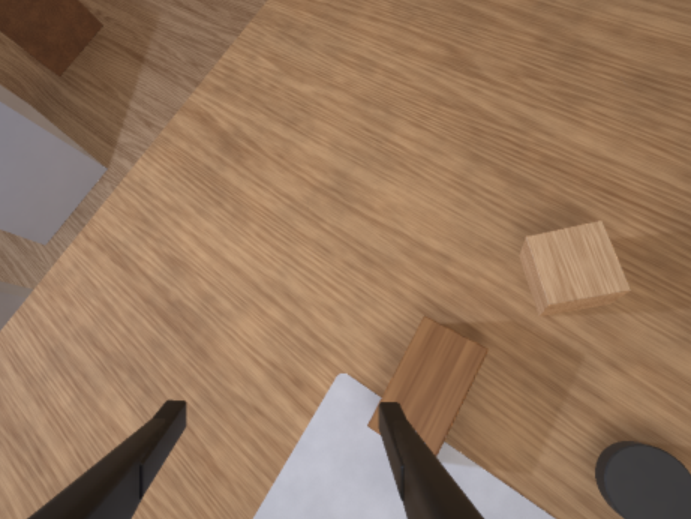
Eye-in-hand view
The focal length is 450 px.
Q1. Tell which is farther away: the point at (179, 375) or the cube near (573, 269).
A1. The point at (179, 375).

Q2. Tell which is farther away: the cylinder near (648, 488) or the point at (585, 164).
A2. The point at (585, 164).

Q3. Tell which is farther away: the point at (516, 221) or the block near (433, 380).
A3. The point at (516, 221).

Q4. What's the depth to the point at (609, 438)? No need to be exact.
A4. 15 inches.

Q5. In the actual world, the cube near (573, 269) is how far from the point at (309, 467)? No need to be exact.
A5. 11 inches.

Q6. I'd like to know the distance between the block near (433, 380) and the cylinder near (648, 488). No need to be exact.
A6. 6 inches.

Q7. How far from the camera would you say the point at (309, 467) is? No need to be exact.
A7. 17 inches.

